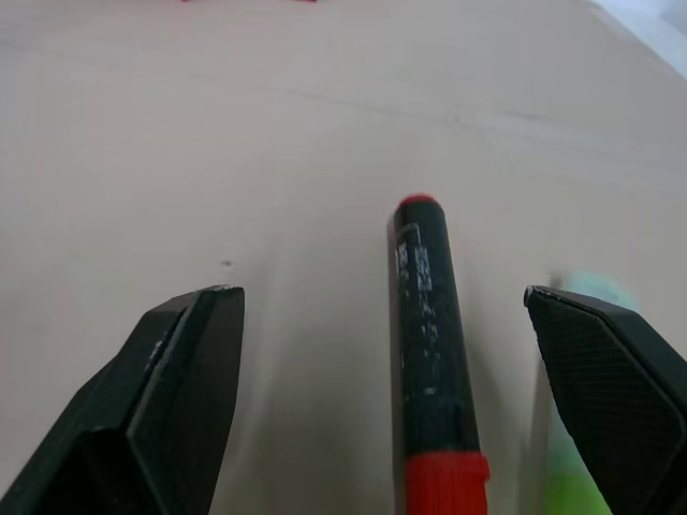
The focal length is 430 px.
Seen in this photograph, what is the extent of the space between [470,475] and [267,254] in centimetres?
9.6

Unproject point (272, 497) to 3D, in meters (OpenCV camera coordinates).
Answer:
(-0.016, 0.058, 0.101)

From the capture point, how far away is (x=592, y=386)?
75mm

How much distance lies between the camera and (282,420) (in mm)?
113

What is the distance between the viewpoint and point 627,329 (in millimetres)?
70

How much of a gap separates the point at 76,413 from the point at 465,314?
0.399ft

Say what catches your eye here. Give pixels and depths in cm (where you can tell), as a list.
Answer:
- red marker (434, 347): 11.5 cm
- highlighter (565, 484)

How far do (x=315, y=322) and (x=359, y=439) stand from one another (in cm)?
3.9

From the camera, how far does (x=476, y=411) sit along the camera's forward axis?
12.5 centimetres

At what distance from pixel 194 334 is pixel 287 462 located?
0.055m

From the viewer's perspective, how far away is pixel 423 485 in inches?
3.73

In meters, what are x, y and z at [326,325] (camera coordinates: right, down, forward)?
(-0.003, 0.023, 0.138)

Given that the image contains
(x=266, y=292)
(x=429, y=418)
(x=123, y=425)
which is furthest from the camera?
(x=266, y=292)

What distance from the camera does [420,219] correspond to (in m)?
0.148

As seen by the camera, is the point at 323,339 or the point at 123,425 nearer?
the point at 123,425

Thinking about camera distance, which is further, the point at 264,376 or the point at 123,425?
the point at 264,376

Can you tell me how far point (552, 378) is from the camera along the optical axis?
90 mm

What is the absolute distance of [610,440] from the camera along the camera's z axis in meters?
0.069
